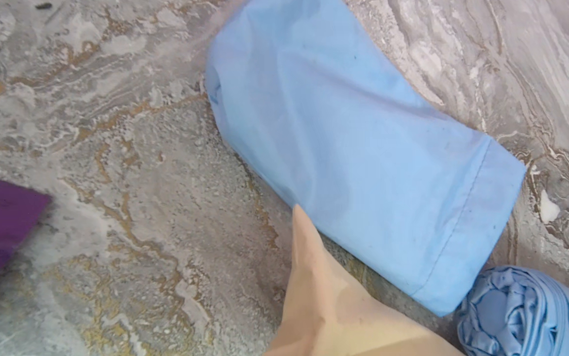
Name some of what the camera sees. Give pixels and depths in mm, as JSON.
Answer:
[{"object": "flat blue sleeve", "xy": [351, 141], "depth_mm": 155}]

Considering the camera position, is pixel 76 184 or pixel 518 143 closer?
pixel 76 184

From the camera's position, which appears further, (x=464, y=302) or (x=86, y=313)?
(x=464, y=302)

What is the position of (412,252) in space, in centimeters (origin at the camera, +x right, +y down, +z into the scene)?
(6.4, 3.5, 16.3)

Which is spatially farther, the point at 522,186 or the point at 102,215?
the point at 522,186

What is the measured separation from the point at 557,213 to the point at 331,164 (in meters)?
0.183

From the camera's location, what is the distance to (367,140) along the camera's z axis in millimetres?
158

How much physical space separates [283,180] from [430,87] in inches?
4.49

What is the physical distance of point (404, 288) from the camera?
16.6cm

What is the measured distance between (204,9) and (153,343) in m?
0.141

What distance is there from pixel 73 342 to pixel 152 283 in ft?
0.112

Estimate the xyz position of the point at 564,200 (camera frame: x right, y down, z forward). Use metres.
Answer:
(0.198, 0.015, 0.225)

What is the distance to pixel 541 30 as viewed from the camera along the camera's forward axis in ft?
0.766

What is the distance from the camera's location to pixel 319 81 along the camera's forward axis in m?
0.152

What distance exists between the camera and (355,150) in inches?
6.14

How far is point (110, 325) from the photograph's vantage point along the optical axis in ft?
0.438

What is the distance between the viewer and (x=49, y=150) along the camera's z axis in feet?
0.443

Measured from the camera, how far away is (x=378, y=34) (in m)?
0.190
